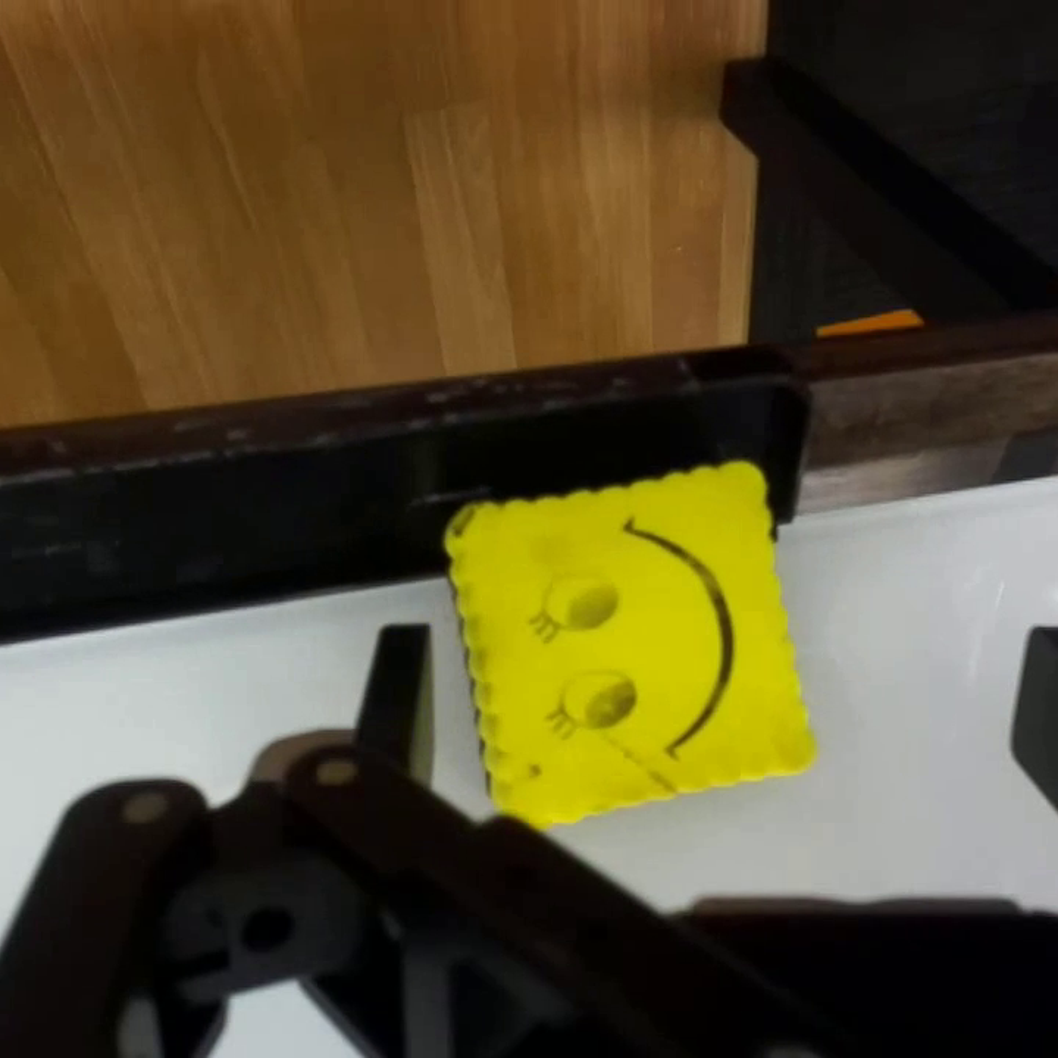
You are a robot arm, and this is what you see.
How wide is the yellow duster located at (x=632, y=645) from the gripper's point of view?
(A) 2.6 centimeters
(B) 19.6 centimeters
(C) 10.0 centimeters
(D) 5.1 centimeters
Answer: (D) 5.1 centimeters
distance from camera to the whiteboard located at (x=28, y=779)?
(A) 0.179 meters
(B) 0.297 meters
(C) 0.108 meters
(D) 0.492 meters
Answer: (A) 0.179 meters
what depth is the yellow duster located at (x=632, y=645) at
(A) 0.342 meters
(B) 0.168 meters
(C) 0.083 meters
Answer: (B) 0.168 meters
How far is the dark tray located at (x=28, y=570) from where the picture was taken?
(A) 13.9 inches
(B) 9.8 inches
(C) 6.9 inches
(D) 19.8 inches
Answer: (C) 6.9 inches
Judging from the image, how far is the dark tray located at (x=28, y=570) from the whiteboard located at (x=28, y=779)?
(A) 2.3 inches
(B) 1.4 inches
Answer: (B) 1.4 inches
